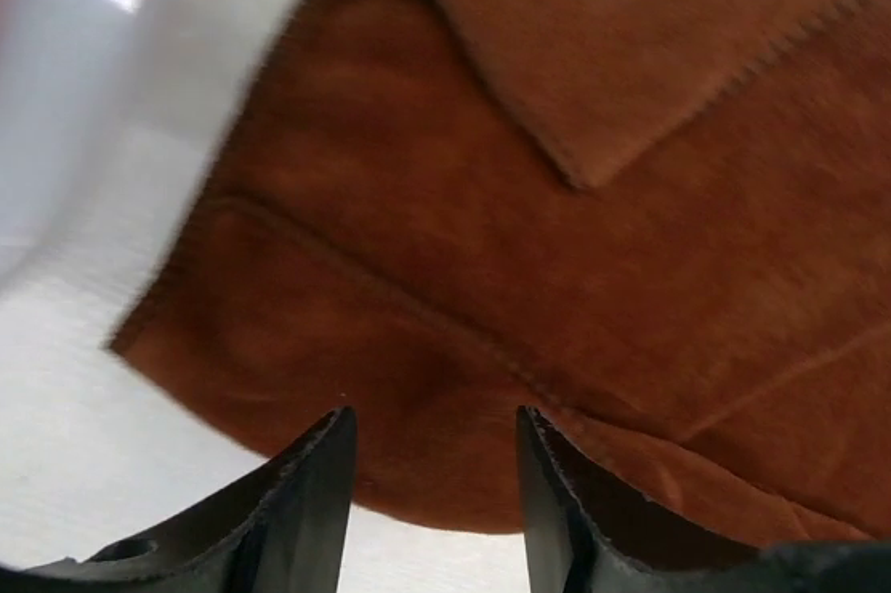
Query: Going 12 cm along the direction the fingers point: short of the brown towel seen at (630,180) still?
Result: No
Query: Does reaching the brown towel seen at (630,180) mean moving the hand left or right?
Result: Right
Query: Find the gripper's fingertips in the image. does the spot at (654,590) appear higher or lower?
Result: Lower
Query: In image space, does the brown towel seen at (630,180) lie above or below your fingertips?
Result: Above
